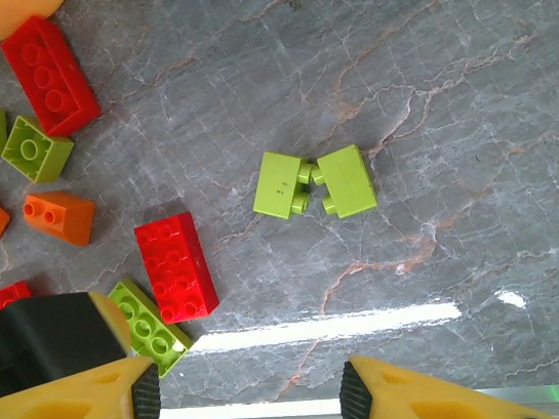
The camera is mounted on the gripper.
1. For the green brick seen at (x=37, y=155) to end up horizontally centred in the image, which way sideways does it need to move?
right
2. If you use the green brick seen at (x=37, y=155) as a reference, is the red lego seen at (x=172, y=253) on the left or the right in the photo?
right
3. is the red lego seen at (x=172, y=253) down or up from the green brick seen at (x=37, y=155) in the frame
down
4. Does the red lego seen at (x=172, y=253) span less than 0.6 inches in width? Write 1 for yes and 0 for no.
0
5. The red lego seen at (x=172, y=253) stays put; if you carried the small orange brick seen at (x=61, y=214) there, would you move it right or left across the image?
right
